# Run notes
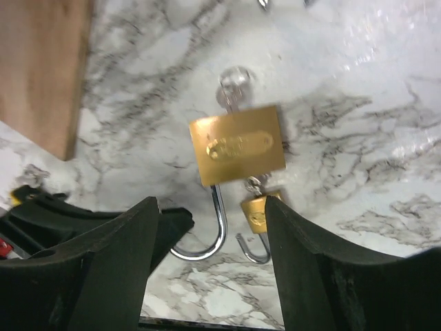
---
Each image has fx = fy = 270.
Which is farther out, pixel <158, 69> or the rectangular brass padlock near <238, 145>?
Pixel <158, 69>
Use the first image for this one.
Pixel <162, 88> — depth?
9.6 in
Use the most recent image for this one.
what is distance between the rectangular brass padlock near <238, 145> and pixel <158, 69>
4.2 in
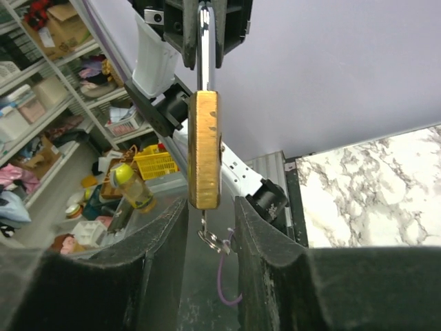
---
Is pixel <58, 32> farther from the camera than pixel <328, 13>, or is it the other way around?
Pixel <58, 32>
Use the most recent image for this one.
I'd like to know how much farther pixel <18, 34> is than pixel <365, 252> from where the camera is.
81.6 in
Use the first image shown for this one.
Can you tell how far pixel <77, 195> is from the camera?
13.3 in
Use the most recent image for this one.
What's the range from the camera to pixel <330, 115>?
28.8 in
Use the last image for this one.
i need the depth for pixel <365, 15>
22.7 in
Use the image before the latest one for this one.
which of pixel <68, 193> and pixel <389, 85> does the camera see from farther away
Pixel <68, 193>
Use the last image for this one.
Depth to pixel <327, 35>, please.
23.9 in
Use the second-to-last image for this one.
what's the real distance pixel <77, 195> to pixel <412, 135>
13.9 in
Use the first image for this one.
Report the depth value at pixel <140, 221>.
4.6 in
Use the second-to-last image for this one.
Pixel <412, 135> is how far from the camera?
7.1 in
